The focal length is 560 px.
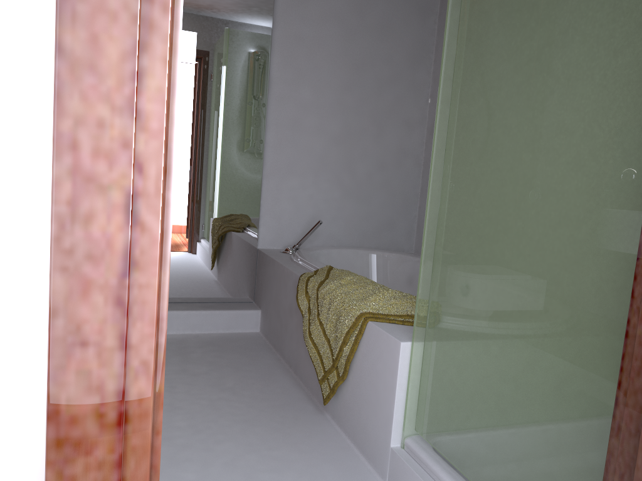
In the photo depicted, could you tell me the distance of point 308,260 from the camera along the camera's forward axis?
275 centimetres

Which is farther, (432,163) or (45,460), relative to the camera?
(432,163)

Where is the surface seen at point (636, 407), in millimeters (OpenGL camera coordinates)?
(484, -257, -854)

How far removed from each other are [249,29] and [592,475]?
107 inches

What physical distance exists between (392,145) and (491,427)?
7.83 ft

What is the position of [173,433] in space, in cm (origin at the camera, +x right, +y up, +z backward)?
(-51, -66, -190)

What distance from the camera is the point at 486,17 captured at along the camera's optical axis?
140 centimetres

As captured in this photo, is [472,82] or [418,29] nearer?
[472,82]

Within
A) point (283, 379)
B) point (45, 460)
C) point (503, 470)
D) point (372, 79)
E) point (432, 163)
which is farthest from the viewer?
point (372, 79)

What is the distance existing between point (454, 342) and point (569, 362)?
1.31ft

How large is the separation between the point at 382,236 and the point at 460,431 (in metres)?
2.16

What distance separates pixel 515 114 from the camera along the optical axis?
1288 mm

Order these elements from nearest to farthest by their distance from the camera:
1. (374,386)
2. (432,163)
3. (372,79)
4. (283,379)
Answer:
1. (432,163)
2. (374,386)
3. (283,379)
4. (372,79)

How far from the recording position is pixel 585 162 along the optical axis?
1.09 meters

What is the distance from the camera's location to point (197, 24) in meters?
2.96

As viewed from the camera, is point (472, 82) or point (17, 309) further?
point (472, 82)

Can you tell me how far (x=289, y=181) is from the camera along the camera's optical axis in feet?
10.8

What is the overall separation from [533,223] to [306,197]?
2195 millimetres

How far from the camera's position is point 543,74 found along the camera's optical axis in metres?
1.21

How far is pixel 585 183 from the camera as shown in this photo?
3.57 ft

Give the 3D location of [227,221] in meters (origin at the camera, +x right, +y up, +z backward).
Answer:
(-0.53, 0.11, -3.17)

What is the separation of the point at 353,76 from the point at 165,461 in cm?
241

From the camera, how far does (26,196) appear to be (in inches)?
17.9
